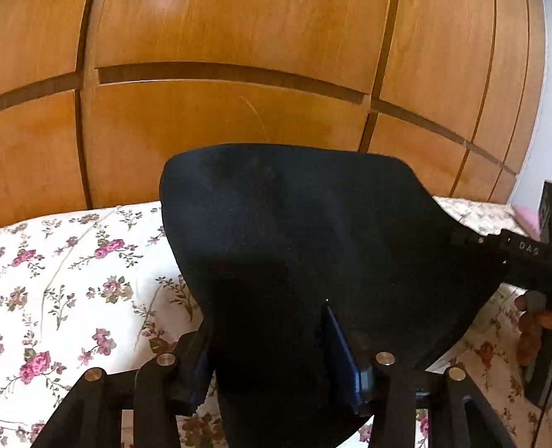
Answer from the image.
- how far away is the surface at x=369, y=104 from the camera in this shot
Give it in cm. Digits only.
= 33.6
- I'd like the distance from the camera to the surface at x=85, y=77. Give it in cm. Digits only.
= 18.1
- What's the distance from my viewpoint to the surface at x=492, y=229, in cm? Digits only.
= 40.2
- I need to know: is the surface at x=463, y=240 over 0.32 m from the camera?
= no
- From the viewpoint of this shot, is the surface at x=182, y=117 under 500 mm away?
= yes
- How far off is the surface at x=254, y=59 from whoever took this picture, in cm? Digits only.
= 24.8
